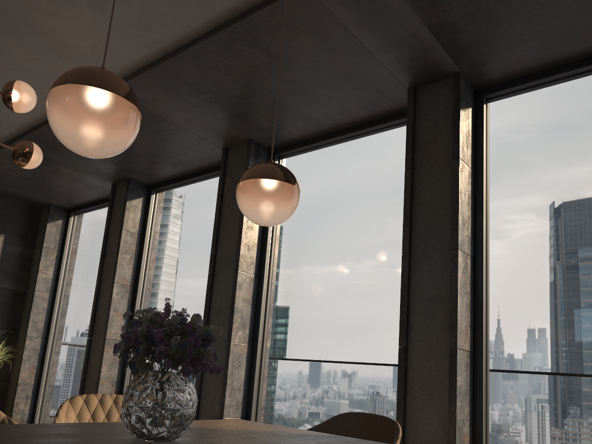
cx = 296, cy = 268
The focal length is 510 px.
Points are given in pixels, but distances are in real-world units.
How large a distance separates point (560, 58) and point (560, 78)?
0.44 ft

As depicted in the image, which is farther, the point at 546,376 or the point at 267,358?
the point at 267,358

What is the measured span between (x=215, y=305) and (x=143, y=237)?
1.84 m

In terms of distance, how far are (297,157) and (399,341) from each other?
208cm

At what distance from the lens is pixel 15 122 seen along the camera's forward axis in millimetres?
4703

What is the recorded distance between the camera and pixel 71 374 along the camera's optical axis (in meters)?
6.28

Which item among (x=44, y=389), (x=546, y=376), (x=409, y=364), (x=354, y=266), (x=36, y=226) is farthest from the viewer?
(x=36, y=226)

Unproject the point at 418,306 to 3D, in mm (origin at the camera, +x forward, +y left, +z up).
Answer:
(3224, -776, -236)

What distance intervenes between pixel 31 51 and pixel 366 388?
3352 mm

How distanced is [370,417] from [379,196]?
2029 millimetres

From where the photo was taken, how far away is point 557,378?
289 centimetres

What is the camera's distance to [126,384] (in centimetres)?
548

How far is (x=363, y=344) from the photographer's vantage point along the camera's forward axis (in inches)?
147

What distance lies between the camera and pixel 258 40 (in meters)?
3.19

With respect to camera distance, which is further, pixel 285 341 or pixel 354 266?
pixel 285 341

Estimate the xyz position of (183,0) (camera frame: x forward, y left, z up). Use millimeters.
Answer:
(2971, 654, 1559)

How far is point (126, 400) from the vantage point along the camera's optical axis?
1421 millimetres

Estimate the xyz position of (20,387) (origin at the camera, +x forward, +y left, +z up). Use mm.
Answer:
(6503, 3509, -1514)

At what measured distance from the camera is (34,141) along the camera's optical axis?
4971 mm

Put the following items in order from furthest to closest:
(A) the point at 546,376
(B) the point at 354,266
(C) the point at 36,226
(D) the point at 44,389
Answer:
1. (C) the point at 36,226
2. (D) the point at 44,389
3. (B) the point at 354,266
4. (A) the point at 546,376

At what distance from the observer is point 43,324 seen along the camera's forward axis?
6.78 metres

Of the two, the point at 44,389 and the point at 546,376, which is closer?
the point at 546,376

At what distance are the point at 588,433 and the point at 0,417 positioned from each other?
9.19 ft
